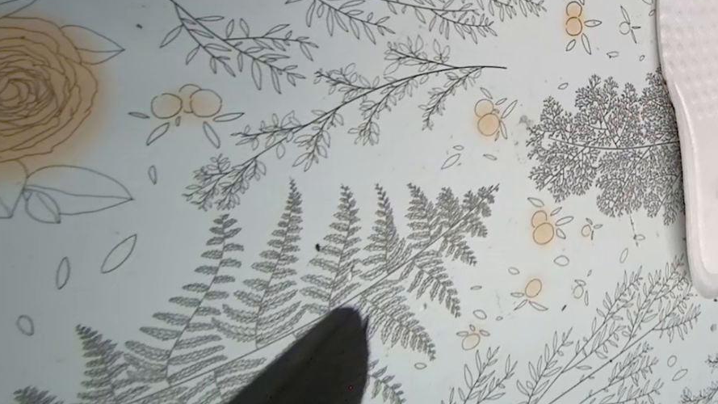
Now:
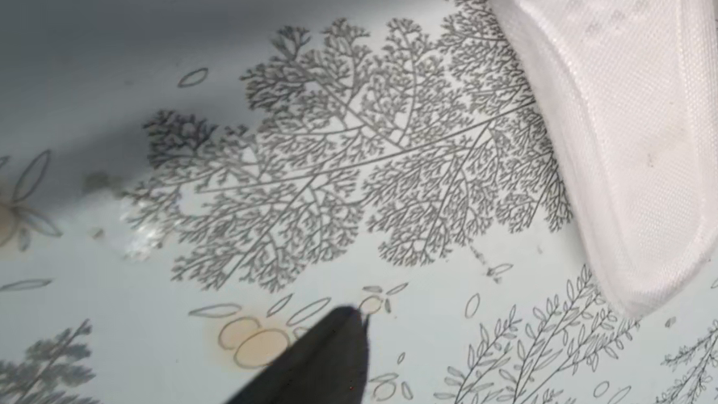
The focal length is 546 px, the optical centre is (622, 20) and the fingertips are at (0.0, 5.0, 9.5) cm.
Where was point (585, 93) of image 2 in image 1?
[693, 144]
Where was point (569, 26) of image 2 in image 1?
[692, 106]
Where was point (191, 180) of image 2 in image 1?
[548, 131]
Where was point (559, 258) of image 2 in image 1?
[664, 244]
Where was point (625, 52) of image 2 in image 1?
[712, 127]
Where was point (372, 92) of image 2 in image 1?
[613, 114]
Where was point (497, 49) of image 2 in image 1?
[659, 110]
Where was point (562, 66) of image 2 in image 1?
[687, 125]
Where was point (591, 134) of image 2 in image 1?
[693, 168]
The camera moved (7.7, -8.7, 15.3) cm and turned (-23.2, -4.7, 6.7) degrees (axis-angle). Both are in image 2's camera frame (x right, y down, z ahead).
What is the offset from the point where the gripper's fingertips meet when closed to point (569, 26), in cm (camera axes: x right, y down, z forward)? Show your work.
In image 1: (692, 106)
Lens distortion: small
Without the rotation = (692, 106) rotated by (23.2, 4.7, -6.7) degrees = (737, -131)
Shift in x = 737 - 569 = 168 px
Pixels from centre = 737 - 622 = 115 px
Depth = (focal length * move right - pixels from centre * move ahead) / shift = (546 * 7.7 - 115 * 15.3) / 168 = (4204.2 - 1759.5) / 168 = 2444.7 / 168 = 14.6 cm
Right of the camera = (x - centre x) * depth / focal length = (569 - 622) * 14.6 / 546 = -1.4 cm
Down from the camera = (y - centre y) * depth / focal length = (26 - 20) * 14.6 / 546 = 0.2 cm
From the fingertips = (right, down, depth) - fingertips = (-1.4, 0.2, 14.6) - (0.0, 5.0, 9.5) = (-1.4, -4.8, 5.1) cm
If I closed now, would that point be between the fingertips? no
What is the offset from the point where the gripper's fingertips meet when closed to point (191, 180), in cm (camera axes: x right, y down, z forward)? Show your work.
In image 1: (548, 131)
Lens distortion: small
Without the rotation = (548, 131) rotated by (23.2, 4.7, -6.7) degrees = (594, -88)
Shift in x = 594 - 191 = 403 px
Pixels from centre = 594 - 622 = -28 px
Depth = (focal length * move right - pixels from centre * move ahead) / shift = (546 * 7.7 - (-28) * 15.3) / 403 = (4204.2 - (-428.4)) / 403 = 4632.6 / 403 = 11.5 cm
Right of the camera: about -9.1 cm
Down from the camera: about 3.2 cm
From the fingertips = (right, down, depth) - fingertips = (-9.1, 3.2, 11.5) - (0.0, 5.0, 9.5) = (-9.1, -1.8, 2.0) cm
If I closed now, would that point be between the fingertips? no
